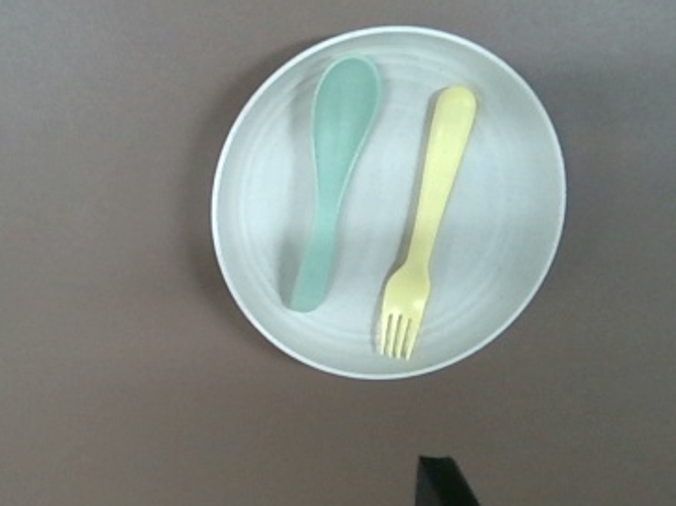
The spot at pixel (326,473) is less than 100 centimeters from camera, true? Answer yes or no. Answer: yes
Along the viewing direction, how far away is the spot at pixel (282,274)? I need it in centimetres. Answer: 42.6 centimeters
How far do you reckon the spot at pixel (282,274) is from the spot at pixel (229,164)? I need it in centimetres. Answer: 7.5 centimeters
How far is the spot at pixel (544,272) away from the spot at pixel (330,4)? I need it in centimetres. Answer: 19.5 centimeters
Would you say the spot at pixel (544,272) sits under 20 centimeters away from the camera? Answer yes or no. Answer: no
